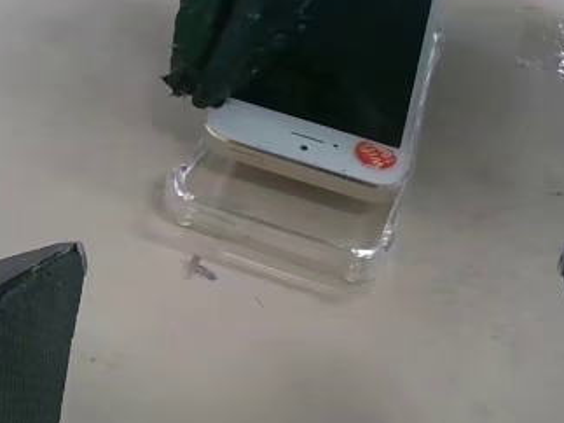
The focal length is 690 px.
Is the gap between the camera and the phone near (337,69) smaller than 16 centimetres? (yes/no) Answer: No.
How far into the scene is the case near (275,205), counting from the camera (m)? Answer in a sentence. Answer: In camera coordinates, the case near (275,205) has a depth of 0.183 metres.
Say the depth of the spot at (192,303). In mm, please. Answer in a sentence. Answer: The depth of the spot at (192,303) is 156 millimetres.
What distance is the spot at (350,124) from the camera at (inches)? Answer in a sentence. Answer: In this image, the depth of the spot at (350,124) is roughly 7.3 inches.
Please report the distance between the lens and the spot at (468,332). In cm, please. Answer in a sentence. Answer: The spot at (468,332) has a depth from the camera of 16.2 centimetres.
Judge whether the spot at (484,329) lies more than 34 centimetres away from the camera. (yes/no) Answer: No.
